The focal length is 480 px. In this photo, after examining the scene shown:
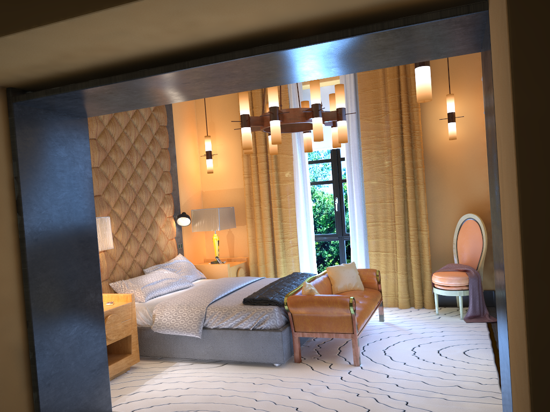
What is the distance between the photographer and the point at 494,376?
3609 millimetres

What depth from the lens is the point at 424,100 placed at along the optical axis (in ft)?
9.42

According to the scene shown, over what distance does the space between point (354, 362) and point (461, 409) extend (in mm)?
1078

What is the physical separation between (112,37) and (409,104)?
4512 millimetres

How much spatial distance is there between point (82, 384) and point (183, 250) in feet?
11.3

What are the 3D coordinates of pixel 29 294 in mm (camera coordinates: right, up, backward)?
(-1391, -444, -2701)

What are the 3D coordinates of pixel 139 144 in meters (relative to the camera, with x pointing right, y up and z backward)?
(-1.59, 0.85, -5.60)

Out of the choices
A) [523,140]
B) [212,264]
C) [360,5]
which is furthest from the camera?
[212,264]

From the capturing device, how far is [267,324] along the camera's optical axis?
13.6 feet

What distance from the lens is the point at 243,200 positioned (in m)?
6.86

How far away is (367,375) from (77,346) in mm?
2185

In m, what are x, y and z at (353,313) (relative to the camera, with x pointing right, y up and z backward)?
(0.66, -0.82, -4.01)

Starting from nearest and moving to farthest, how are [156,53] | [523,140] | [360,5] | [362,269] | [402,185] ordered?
[523,140], [360,5], [156,53], [362,269], [402,185]

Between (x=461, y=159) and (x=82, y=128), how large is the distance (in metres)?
4.42

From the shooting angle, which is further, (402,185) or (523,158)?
(402,185)

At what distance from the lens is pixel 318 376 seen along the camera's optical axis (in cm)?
387

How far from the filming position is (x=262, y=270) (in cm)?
657

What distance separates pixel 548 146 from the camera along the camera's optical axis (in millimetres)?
1267

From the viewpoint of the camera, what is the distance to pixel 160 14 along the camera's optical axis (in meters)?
1.83

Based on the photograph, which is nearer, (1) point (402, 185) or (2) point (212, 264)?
(1) point (402, 185)

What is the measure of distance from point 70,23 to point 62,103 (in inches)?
40.0

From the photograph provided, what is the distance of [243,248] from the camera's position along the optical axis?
690 centimetres

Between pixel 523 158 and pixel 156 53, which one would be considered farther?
pixel 156 53
